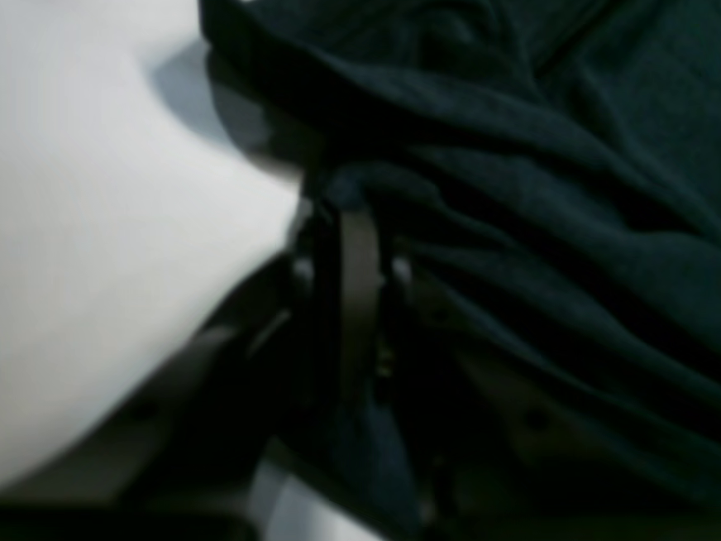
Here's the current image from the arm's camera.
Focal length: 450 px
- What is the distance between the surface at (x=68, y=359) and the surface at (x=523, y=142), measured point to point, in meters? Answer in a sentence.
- The surface at (x=523, y=142) lies at a distance from the surface at (x=68, y=359) of about 0.14 m.
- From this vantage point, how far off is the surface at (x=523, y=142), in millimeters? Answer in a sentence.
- The surface at (x=523, y=142) has a depth from the camera of 140 mm.
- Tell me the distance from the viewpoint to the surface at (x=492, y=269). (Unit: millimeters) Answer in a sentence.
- Relative to the camera, the surface at (x=492, y=269) sits at a depth of 134 mm.
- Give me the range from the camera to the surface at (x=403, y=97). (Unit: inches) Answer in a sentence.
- The camera is separated from the surface at (x=403, y=97) by 5 in.
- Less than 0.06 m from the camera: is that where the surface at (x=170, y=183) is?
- No.
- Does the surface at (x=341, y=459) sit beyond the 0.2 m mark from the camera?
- No.
